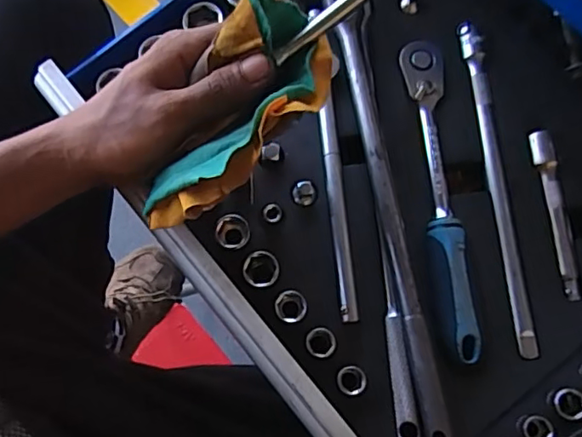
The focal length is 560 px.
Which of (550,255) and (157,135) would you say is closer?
(157,135)

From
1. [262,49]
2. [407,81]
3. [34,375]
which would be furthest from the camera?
[407,81]

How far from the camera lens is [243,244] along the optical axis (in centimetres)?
39.6

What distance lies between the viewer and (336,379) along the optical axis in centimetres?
37.7

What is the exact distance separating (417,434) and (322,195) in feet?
0.588

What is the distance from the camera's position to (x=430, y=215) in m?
0.417

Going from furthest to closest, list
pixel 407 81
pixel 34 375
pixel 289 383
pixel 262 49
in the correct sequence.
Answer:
pixel 407 81 → pixel 34 375 → pixel 289 383 → pixel 262 49

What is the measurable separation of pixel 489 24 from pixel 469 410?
0.297 m

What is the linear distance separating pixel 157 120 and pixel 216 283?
115 mm

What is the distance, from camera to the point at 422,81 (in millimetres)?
446

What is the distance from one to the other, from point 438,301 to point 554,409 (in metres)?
0.099

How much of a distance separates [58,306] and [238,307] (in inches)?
6.79

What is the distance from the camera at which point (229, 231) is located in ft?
1.349

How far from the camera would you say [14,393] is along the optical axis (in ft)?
1.249

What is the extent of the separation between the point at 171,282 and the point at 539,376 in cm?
54.7

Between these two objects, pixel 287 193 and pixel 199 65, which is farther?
pixel 287 193

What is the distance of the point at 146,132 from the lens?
1.050 ft

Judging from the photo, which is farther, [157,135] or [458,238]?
[458,238]

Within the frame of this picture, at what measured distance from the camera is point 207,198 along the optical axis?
0.311m

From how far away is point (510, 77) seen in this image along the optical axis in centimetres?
45.7

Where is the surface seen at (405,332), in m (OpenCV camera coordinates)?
(0.076, 0.079, 0.386)

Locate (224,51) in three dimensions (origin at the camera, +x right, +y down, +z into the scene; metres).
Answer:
(-0.040, -0.096, 0.325)

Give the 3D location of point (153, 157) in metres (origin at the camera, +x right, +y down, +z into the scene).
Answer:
(-0.085, -0.037, 0.334)
